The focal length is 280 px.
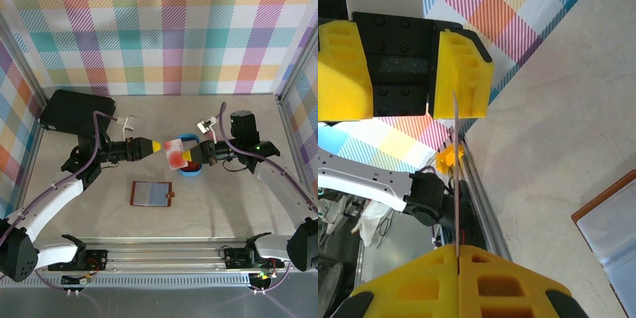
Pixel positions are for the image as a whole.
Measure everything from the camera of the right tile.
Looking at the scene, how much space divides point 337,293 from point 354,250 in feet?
7.149

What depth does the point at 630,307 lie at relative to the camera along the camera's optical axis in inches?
11.64

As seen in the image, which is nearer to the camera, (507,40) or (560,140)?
(560,140)

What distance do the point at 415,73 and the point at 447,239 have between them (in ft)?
1.469

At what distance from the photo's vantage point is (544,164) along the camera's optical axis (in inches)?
19.46

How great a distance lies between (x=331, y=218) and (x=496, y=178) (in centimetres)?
106.2

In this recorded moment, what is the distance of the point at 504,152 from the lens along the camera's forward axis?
598mm

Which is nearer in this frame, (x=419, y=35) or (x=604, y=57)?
(x=419, y=35)

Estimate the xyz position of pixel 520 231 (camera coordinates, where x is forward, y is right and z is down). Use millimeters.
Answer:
(466, 71, 121)

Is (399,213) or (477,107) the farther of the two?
(399,213)

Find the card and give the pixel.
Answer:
(457, 192)

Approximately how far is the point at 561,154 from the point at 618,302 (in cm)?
23.0

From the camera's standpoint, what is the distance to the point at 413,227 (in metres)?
0.758

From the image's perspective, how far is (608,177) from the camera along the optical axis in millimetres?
391

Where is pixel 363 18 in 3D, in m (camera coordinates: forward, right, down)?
(0.163, -0.070, -0.086)

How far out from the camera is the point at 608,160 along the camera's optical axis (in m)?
0.403

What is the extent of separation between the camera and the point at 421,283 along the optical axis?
0.233 feet

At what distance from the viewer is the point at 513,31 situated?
0.719m
